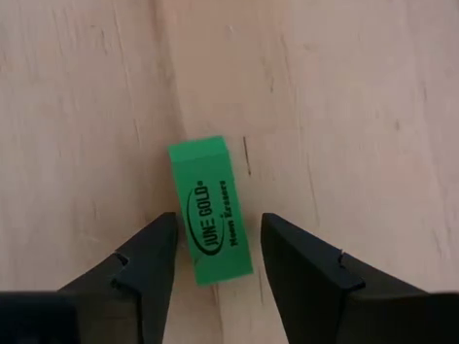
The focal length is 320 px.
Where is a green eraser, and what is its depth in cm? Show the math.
Position in the image: (199, 155)
Edge pixels: (196, 140), (225, 279)
Size in the image = √((225 - 196)² + (279 - 140)²) = 142 px
Real size ≈ 4.6 cm
Distance from the camera = focal length · real size / size in the image = 320 · 4.6 / 142 = 10.4 cm
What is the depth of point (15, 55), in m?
0.106
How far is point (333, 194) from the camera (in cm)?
11.4
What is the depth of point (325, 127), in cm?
11.5
